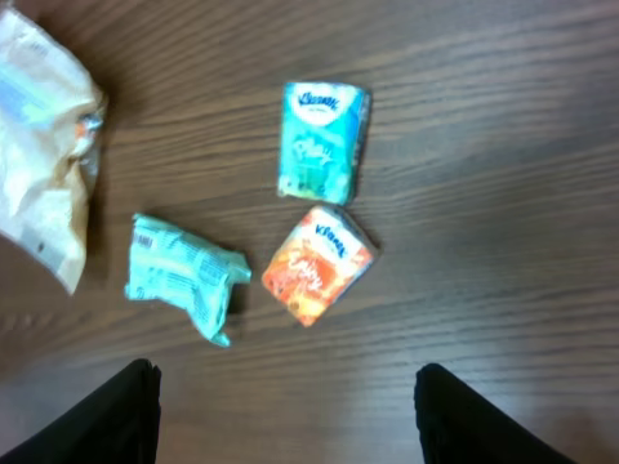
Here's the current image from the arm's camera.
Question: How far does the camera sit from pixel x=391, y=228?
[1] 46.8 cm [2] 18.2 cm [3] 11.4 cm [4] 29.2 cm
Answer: 4

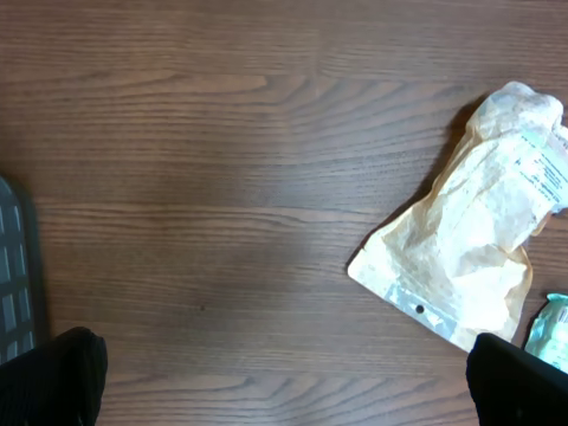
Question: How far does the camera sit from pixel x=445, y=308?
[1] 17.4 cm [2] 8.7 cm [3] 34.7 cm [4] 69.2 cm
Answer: 3

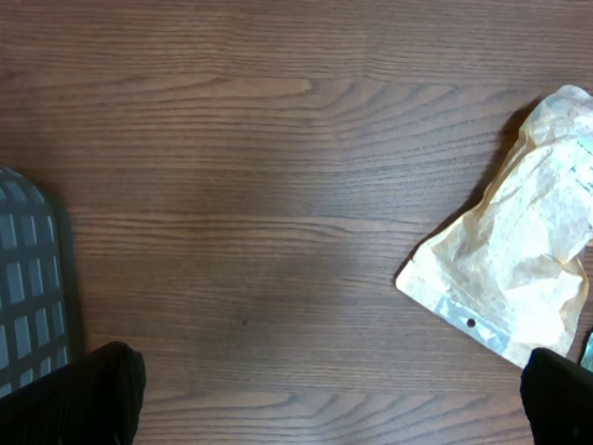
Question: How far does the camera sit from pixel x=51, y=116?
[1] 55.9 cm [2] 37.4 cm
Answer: 2

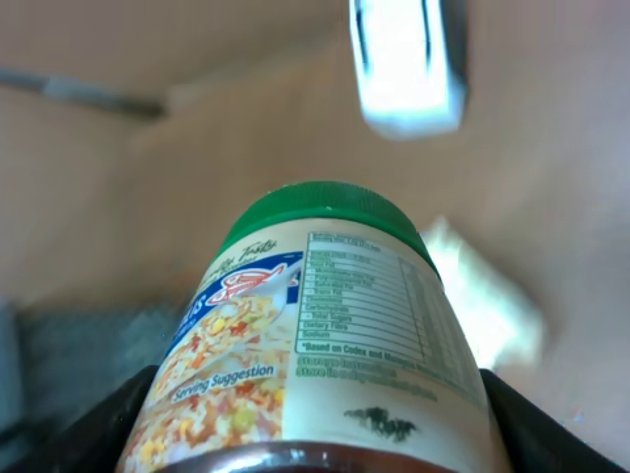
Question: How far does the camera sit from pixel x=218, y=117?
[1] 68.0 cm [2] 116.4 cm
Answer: 1

